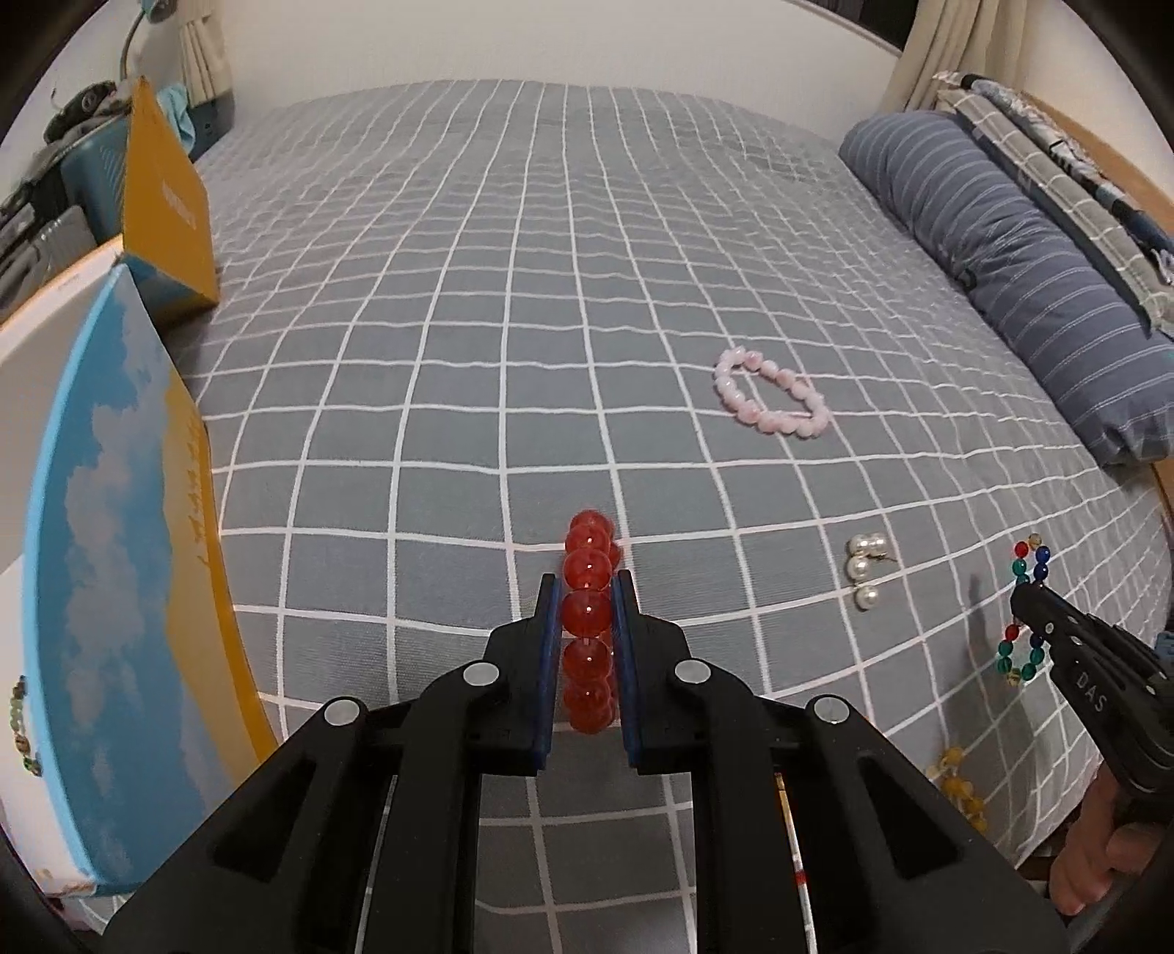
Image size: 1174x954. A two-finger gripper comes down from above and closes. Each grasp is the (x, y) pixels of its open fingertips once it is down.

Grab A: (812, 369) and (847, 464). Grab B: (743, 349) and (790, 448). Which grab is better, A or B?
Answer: B

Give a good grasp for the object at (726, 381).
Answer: [[707, 359], [834, 434]]

